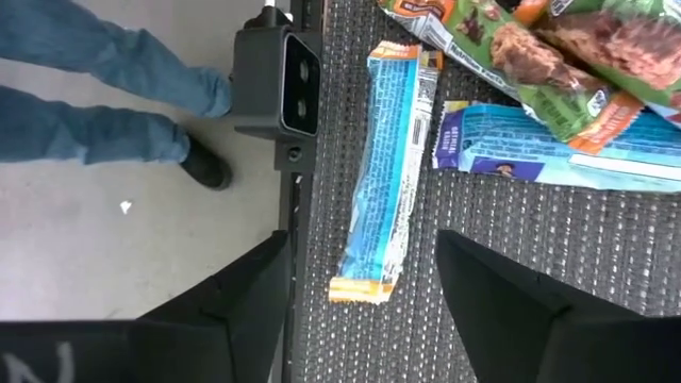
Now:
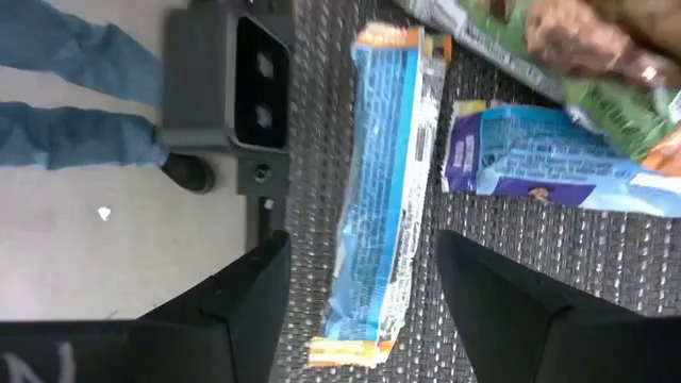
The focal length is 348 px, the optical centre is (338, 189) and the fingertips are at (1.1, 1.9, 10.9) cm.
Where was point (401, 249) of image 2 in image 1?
[401, 208]
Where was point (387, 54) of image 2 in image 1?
[394, 64]
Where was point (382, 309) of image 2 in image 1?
[385, 253]
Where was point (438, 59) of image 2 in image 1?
[432, 68]
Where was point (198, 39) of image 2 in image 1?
[260, 52]
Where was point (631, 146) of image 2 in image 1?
[561, 132]
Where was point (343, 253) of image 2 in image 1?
[357, 213]
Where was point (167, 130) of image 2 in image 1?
[237, 116]
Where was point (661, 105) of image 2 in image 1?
[582, 104]
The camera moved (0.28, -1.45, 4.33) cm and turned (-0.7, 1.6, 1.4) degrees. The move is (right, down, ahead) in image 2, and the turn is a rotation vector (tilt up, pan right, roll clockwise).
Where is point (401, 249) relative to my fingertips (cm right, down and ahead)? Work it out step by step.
Same point in image 1: (401, 208)
Lens distortion: small
With the camera's turn undone = (401, 208) rotated by (0.7, -1.6, -1.4) degrees = (391, 202)
Disparity in y = 202 - 249 = -47 px
Pixels from centre = 202 - 189 = 13 px
Depth = (focal length × move down - pixels from centre × move ahead) / disparity = (348 × (-1.45) - 13 × 4.33) / (-47) = (-504.6 - 56.29) / (-47) = -560.89 / (-47) = 11.9 cm
Right of the camera = (x - centre x) × depth / focal length = (401 - 338) × 11.9 / 348 = 2.2 cm
Down from the camera = (y - centre y) × depth / focal length = (249 - 189) × 11.9 / 348 = 2.1 cm
Offset = (right, down, depth) - fingertips = (2.2, 2.1, 11.9) - (1.1, 1.9, 10.9) = (1.1, 0.2, 1.0) cm
Between the fingers? maybe
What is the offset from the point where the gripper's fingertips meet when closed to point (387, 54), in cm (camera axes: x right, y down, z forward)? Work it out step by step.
Same point in image 1: (394, 64)
Lens distortion: small
With the camera's turn undone = (394, 64) rotated by (0.7, -1.6, -1.4) degrees = (381, 58)
Disparity in x = 381 - 387 = -6 px, too small to triangulate
Depth ≈ 12.6 cm
Right of the camera = (x - centre x) × depth / focal length = (387 - 338) × 12.6 / 348 = 1.8 cm
Down from the camera = (y - centre y) × depth / focal length = (54 - 189) × 12.6 / 348 = -4.9 cm
Offset = (right, down, depth) - fingertips = (1.8, -4.9, 12.6) - (1.1, 1.9, 10.9) = (0.7, -6.8, 1.7) cm
Between the fingers? no
